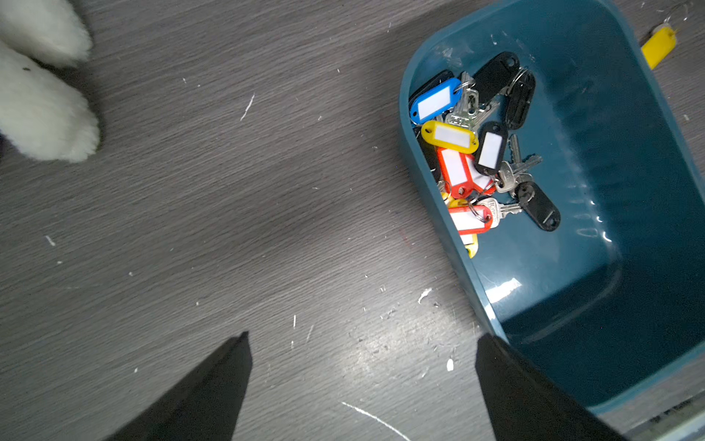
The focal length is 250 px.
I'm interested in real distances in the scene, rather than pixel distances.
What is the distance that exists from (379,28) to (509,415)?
257mm

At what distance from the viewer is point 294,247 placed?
0.208m

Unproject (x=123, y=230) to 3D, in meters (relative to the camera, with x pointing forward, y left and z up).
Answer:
(0.202, 0.192, -0.014)

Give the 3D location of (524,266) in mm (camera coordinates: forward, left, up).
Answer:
(216, -146, -44)

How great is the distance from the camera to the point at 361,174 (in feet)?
0.701

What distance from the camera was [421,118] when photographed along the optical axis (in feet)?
0.664

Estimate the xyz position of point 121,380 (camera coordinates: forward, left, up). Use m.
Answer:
(0.198, 0.190, -0.126)

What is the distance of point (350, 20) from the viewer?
217 mm

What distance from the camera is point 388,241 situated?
21.3 centimetres

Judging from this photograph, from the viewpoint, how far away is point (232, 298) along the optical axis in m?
0.204

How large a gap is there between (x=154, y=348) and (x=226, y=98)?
20.2 cm

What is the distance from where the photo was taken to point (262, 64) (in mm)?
212

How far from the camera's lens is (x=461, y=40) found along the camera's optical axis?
0.164 m

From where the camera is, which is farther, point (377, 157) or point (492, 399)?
point (377, 157)

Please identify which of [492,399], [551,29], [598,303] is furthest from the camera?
[598,303]

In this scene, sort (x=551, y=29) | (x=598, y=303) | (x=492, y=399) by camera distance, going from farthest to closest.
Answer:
(x=598, y=303)
(x=551, y=29)
(x=492, y=399)

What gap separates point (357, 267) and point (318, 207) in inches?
2.31

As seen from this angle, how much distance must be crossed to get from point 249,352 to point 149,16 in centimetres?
27.1

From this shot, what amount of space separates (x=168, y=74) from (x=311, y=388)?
10.84 inches

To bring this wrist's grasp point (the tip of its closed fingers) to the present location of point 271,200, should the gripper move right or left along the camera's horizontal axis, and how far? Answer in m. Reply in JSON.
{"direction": "left", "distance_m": 0.073}

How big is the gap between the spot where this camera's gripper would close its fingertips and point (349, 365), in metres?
0.133

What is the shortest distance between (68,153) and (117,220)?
5.5cm

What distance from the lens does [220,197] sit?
20.7 centimetres

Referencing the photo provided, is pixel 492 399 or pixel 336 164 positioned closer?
pixel 492 399

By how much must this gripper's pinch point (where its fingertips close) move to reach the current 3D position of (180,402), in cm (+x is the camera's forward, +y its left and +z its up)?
(-3.3, 4.5, 0.6)

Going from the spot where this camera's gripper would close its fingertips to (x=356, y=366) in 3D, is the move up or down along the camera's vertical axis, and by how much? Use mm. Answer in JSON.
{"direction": "down", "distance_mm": 71}
